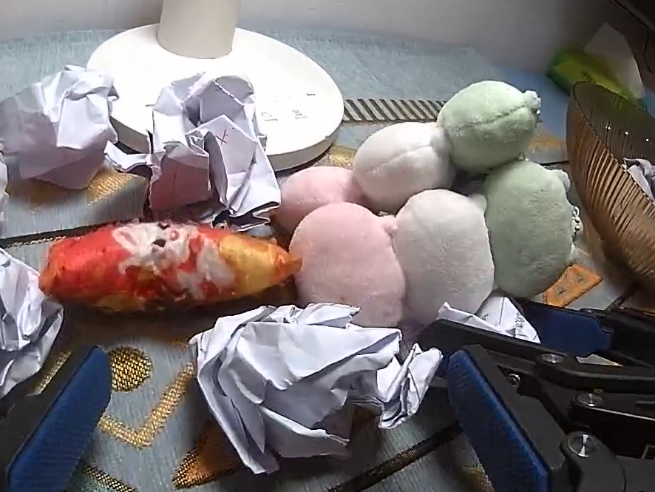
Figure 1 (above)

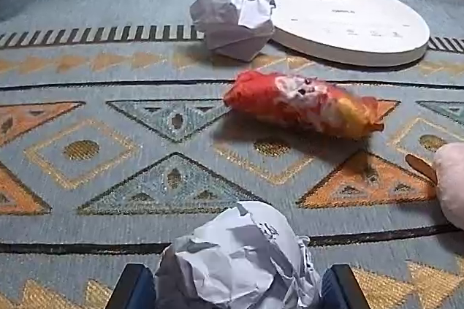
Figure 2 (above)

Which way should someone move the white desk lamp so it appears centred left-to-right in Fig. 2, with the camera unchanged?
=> left
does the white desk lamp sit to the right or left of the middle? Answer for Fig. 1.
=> left
